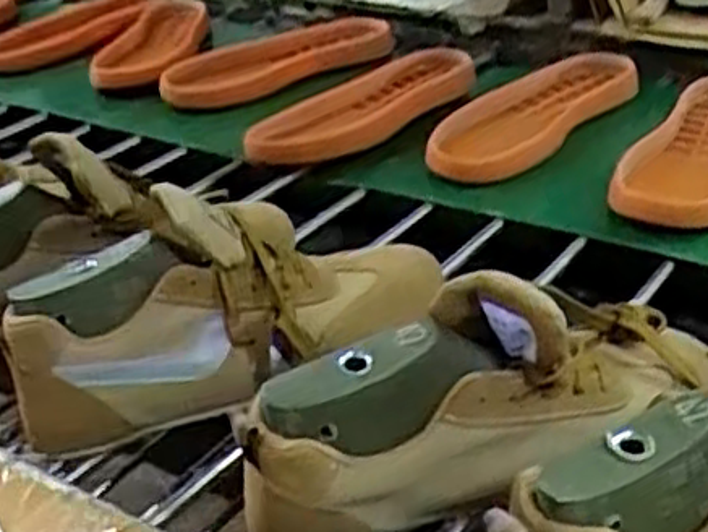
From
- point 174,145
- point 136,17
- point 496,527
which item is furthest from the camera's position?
point 136,17

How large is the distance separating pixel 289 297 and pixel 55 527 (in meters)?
0.193

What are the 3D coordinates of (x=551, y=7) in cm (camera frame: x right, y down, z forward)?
(24.4, -31.9, 122.6)

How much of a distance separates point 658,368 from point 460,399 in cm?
13.3

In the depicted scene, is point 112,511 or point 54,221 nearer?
point 112,511

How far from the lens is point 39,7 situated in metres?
1.573

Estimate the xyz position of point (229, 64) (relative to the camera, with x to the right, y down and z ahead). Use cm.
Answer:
(-14.9, -24.2, 120.1)

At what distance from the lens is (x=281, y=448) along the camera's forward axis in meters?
0.475

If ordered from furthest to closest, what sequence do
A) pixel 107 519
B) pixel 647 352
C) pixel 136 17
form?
pixel 136 17
pixel 647 352
pixel 107 519

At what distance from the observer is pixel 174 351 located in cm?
60.0

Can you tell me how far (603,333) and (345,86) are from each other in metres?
0.585

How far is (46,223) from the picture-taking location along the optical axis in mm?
671

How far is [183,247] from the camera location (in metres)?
0.618

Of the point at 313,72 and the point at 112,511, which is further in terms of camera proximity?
the point at 313,72

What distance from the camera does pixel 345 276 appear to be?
659 millimetres

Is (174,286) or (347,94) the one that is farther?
(347,94)

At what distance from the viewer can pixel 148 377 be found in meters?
0.596

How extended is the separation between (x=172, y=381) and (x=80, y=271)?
3.35 inches

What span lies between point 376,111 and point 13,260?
1.582 feet

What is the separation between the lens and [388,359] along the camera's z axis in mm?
491

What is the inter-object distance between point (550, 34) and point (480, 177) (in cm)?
34.0

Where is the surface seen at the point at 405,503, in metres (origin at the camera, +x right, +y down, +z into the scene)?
(0.026, 0.119, 0.501)

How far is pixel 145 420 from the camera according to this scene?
0.611 m
